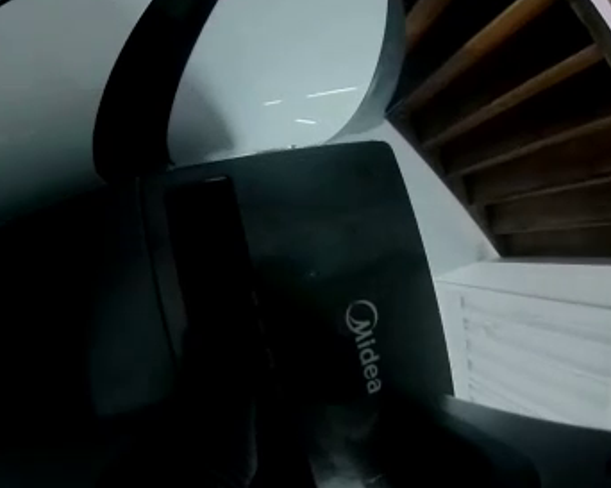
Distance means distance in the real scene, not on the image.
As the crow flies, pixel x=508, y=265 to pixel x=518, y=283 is 0.16 m.
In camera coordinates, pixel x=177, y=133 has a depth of 0.33 m.
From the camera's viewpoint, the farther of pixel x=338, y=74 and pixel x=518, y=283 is pixel x=518, y=283.
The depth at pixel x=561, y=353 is 1.56 m.
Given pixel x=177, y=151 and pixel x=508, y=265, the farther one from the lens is pixel x=508, y=265.
